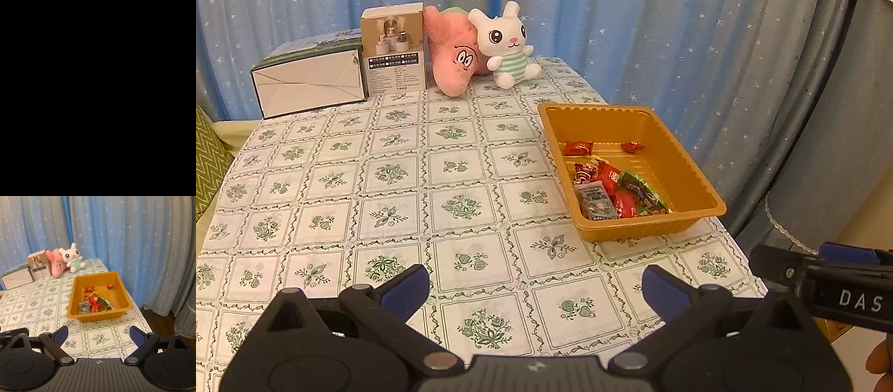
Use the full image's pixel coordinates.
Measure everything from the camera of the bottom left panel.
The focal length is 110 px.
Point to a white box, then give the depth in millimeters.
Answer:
(18, 278), 666 millimeters

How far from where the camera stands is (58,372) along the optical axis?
0.043 metres

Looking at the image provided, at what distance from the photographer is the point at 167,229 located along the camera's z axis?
73.6 centimetres

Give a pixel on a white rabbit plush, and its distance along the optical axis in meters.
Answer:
(73, 258), 0.693 meters

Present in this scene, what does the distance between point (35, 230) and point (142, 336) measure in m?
1.084

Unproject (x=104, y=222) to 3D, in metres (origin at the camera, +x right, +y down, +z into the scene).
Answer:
(0.051, -0.577, 0.782)

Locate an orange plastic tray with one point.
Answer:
(123, 292)

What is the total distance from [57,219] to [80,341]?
2.761ft

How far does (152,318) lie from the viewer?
1.270 meters

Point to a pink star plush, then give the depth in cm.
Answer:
(57,265), 70.9 cm

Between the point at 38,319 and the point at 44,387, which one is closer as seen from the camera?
the point at 44,387

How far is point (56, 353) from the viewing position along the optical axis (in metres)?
0.060

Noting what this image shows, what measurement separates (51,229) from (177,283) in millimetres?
1277

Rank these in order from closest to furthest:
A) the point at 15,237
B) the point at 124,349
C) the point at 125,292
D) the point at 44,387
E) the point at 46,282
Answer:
the point at 44,387
the point at 124,349
the point at 125,292
the point at 46,282
the point at 15,237

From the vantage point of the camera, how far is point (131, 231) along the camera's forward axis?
779 millimetres

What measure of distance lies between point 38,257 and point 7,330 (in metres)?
0.490

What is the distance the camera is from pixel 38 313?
0.461m

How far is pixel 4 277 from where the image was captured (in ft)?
2.068

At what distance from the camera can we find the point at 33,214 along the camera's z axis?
0.673 metres

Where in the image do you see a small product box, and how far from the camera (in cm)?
(39,266), 68.6 cm

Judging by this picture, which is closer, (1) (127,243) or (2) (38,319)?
(2) (38,319)

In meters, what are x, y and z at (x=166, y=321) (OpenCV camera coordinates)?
(0.851, 0.338, 1.194)
